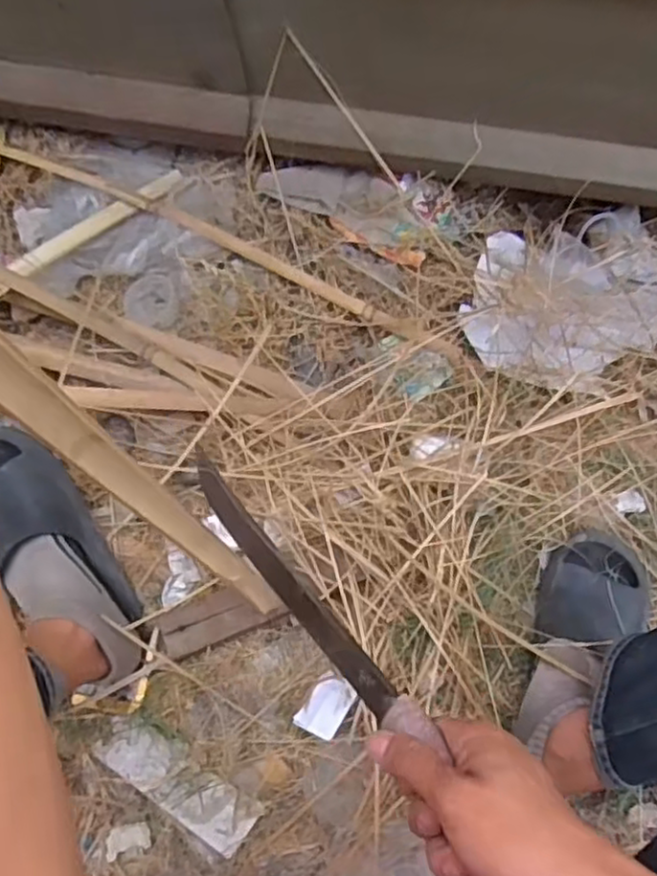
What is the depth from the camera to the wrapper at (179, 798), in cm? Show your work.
Edge pixels: (110, 733), (248, 836)
Physical size across the line of sight ~ 18.7 cm
Size in the image = sqrt((248 - 110)**2 + (836 - 733)**2) = 172 px
Focal length ~ 700 px
Depth = focal length * physical size / size in the image = 700 * 18.7 / 172 = 76.1 cm
